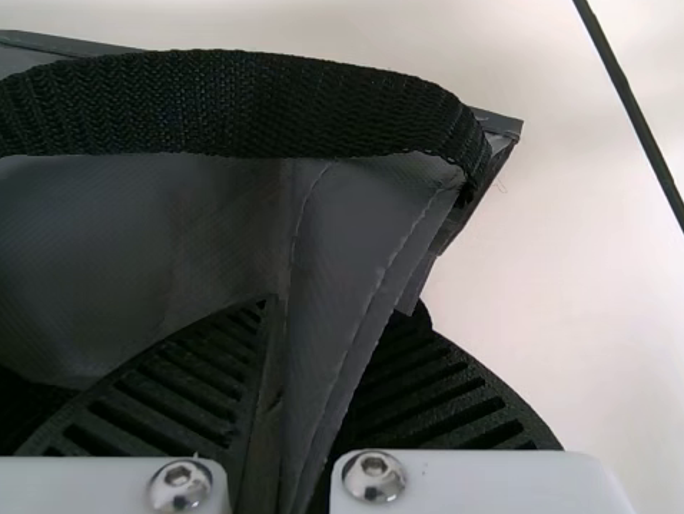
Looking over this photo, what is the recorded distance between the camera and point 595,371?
1.395ft

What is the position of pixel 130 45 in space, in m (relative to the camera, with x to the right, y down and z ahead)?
(-0.141, -0.141, 0.373)

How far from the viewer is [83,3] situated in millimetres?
369

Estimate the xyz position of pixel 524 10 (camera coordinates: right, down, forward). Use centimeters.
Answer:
(16.3, -21.9, 49.4)

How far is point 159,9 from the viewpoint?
38.5 cm

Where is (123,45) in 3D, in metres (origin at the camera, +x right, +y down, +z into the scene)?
(-0.145, -0.141, 0.371)

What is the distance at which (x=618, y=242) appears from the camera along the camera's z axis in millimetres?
463

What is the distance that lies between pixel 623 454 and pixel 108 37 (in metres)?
0.47

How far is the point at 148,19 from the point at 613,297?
407 millimetres

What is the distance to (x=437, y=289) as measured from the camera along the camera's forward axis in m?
0.40

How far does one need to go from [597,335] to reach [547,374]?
5.8cm

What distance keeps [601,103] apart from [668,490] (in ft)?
1.07

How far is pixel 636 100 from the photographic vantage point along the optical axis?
0.51 metres

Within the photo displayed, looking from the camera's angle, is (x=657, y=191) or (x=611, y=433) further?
(x=657, y=191)

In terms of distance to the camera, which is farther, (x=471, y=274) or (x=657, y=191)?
(x=657, y=191)

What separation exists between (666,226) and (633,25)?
205 millimetres

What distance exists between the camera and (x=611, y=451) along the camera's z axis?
1.353ft

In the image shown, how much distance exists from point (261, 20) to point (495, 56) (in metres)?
0.20

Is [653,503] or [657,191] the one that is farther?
[657,191]

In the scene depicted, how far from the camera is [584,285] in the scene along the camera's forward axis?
1.447ft

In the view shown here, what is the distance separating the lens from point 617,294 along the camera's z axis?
1.476ft
